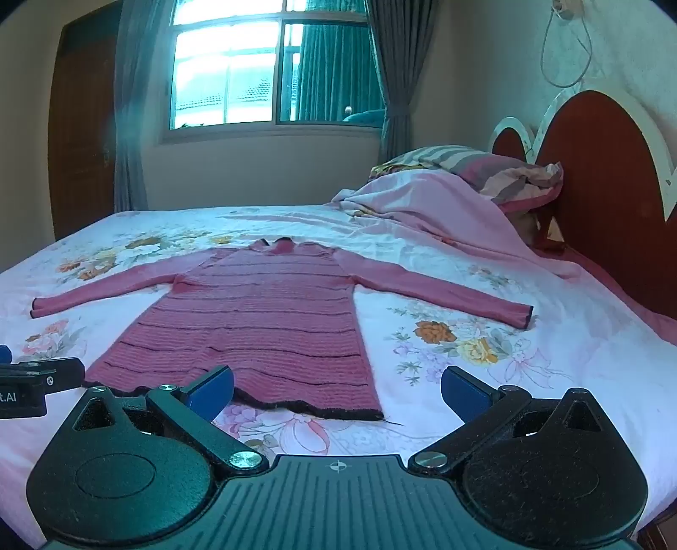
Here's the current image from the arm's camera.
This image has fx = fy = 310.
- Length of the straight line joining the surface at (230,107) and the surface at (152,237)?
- 1.55 m
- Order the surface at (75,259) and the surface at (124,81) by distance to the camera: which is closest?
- The surface at (75,259)
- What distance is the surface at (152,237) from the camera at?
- 0.87 m
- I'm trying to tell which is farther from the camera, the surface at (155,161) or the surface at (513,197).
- The surface at (155,161)
